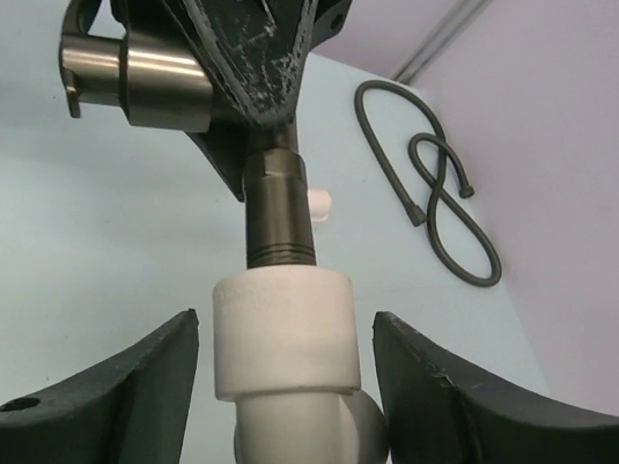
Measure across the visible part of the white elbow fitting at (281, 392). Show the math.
True size: about 2.9 cm
Opposite edges: (236, 404), (359, 374)
Size in pixels = sqrt((359 - 236)^2 + (404 - 374)^2) = 127 px
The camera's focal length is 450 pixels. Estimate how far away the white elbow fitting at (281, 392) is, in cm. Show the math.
Depth = focal length * true size / size in pixels = 450 * 2.9 / 127 = 10.3 cm
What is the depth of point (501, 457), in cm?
6.0
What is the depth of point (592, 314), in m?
0.608
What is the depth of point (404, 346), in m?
0.109
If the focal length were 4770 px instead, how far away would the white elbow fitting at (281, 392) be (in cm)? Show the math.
Depth = focal length * true size / size in pixels = 4770 * 2.9 / 127 = 108.9 cm
